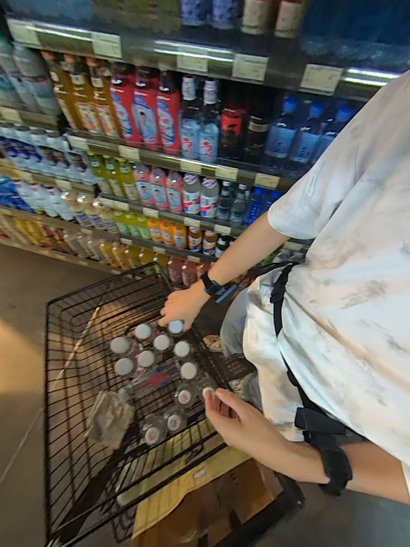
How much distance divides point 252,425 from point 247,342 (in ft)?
0.642

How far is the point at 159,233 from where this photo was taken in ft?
3.606

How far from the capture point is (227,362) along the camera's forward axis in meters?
1.377

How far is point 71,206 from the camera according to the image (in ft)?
3.708

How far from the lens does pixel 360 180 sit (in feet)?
0.743

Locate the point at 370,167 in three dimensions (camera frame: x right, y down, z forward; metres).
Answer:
(0.165, -0.105, 0.215)

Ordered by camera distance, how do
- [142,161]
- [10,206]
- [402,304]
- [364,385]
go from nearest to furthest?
[402,304], [364,385], [142,161], [10,206]

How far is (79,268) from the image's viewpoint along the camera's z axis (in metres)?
1.680

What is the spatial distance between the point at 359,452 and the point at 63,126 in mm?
1079

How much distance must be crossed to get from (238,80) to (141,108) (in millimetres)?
287

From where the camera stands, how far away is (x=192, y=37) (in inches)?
17.16

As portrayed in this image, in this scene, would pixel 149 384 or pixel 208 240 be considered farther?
pixel 208 240

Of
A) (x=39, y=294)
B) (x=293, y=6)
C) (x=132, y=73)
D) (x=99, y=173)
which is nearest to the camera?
(x=293, y=6)

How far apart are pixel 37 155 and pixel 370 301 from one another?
117.5 centimetres

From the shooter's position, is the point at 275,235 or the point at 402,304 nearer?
the point at 402,304

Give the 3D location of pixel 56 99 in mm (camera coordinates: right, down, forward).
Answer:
(-449, -528, 654)

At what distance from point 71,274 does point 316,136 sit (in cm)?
174.7

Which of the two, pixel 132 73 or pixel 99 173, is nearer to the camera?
pixel 132 73

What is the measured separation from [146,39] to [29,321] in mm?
1700

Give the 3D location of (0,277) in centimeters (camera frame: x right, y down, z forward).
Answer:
(-150.4, 3.1, 159.0)

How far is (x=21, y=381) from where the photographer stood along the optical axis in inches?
51.90

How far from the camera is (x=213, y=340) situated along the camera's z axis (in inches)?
54.69

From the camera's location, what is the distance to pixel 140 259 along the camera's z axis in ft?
4.388
